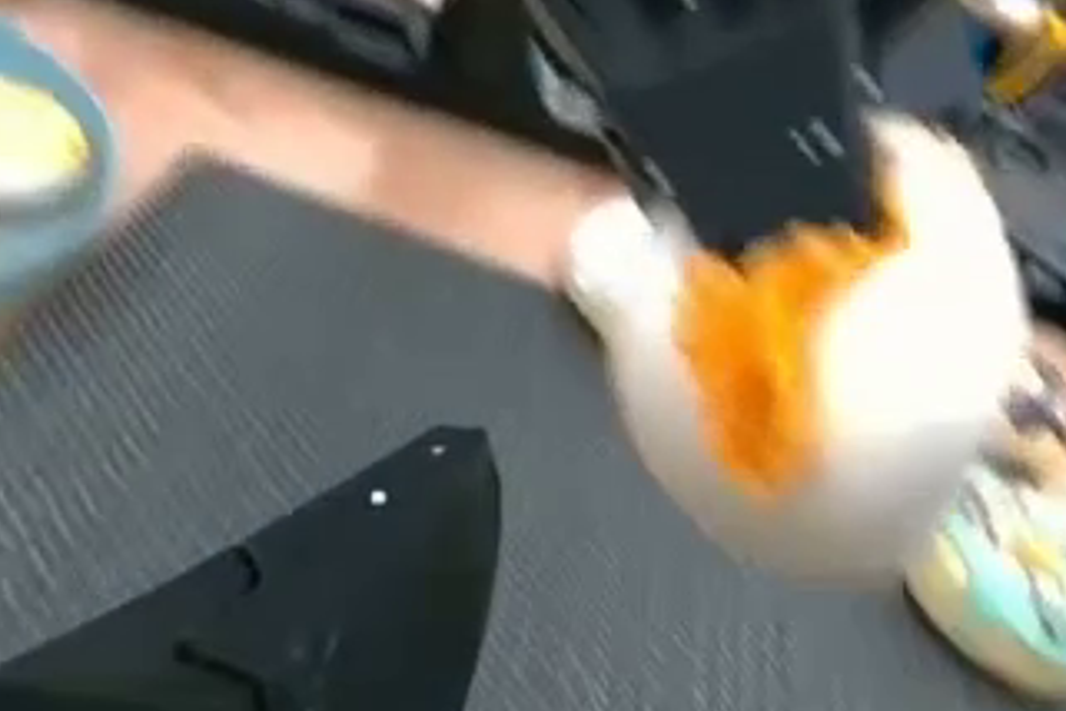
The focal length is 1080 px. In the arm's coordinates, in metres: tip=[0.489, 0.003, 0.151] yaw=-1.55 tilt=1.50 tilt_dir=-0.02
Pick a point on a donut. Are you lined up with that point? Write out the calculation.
Donut: pixel (811, 383)
Spot straight below the gripper: (799, 452)
Gap right in the image ≈ -0.003 m
Gap up in the image ≈ -0.001 m
Image right, in the arm's axes = (cos(yaw), sin(yaw)) = (cos(-1.55), sin(-1.55)) = (0.021, -1.000)
Image up, in the arm's axes = (-sin(yaw), cos(yaw)) = (1.000, 0.021)
Move = gap right × image right + gap up × image up = -0.003 × (0.021, -1.000) + (-0.001) × (1.000, 0.021) = (-0.001, 0.003) m
Target = tip + move = (0.489, 0.003) + (-0.001, 0.003) = (0.488, 0.006) m
Distance to move = √((-0.001)² + 0.003²) = 0.003 m
Lined up (within 0.02 m)? 0.003 < 0.02, so yes
